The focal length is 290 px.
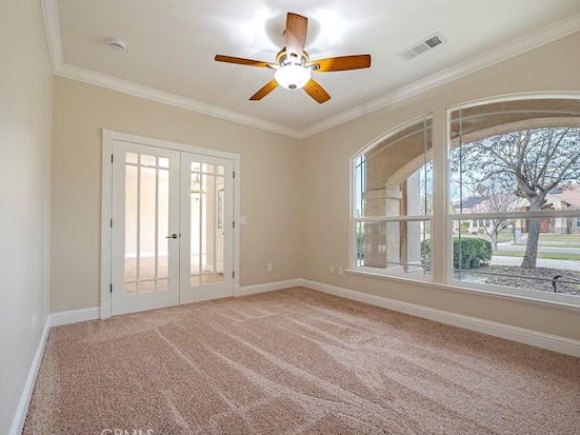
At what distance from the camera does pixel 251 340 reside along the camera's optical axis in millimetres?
2710

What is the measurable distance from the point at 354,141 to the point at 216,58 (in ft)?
8.14

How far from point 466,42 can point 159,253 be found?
13.3ft

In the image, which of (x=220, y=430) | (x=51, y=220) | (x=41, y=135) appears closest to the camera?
(x=220, y=430)

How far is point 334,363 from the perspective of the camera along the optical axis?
2260 millimetres

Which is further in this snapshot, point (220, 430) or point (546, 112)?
point (546, 112)

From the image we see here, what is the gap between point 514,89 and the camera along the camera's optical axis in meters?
2.77

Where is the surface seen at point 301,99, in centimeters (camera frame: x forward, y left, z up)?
(389, -16, 158)

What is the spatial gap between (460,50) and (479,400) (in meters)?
3.00

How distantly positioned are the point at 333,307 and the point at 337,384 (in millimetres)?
1866

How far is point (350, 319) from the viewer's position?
10.8 ft

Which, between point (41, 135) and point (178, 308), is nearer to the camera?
point (41, 135)

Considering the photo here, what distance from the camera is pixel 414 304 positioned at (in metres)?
3.47

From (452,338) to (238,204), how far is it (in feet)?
10.5

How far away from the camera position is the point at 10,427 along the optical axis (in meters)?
1.36

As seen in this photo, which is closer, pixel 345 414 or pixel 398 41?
pixel 345 414

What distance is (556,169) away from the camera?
8.56 feet

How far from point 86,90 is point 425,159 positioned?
401 centimetres

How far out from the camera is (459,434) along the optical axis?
4.96 ft

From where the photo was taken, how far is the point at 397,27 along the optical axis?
8.27 ft

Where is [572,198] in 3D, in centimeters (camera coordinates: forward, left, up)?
(250, -246, 17)

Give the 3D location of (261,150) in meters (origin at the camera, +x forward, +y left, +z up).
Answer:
(4.75, 0.46, 1.10)

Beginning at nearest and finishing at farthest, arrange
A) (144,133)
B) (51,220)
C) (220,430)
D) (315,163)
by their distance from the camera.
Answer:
(220,430) → (51,220) → (144,133) → (315,163)
